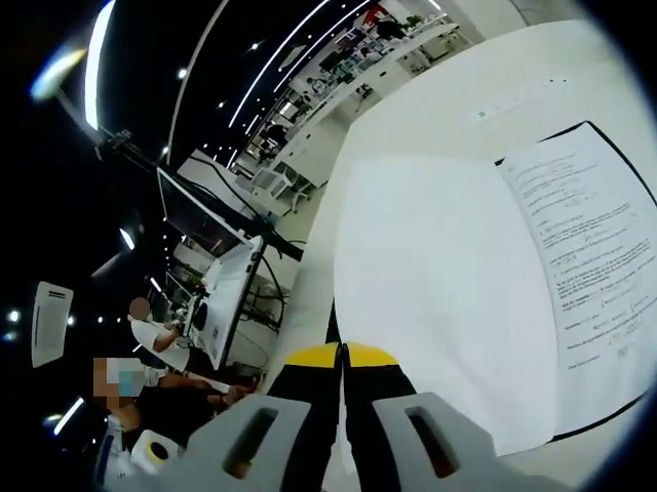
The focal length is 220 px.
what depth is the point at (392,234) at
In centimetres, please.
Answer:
32 cm
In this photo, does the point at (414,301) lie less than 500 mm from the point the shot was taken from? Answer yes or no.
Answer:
yes
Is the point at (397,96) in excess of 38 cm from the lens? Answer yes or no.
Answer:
yes
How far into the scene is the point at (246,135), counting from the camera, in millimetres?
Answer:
4663 mm
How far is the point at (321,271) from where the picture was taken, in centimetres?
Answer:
43 cm
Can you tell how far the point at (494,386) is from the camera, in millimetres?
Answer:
113 mm
